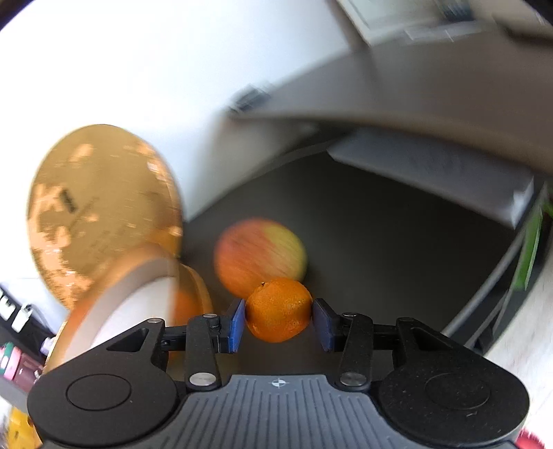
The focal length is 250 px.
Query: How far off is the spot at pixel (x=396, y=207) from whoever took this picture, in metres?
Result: Around 0.246 m.
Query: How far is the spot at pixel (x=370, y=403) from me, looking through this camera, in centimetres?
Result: 4.7 cm or so.
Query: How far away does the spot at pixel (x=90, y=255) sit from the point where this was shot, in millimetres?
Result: It's 359 mm away.
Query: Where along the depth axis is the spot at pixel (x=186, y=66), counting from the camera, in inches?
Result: Approximately 14.8 in.
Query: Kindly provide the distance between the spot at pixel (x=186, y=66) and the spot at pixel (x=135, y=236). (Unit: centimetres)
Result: 32.8 cm or so.
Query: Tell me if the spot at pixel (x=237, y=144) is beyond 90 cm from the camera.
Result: no
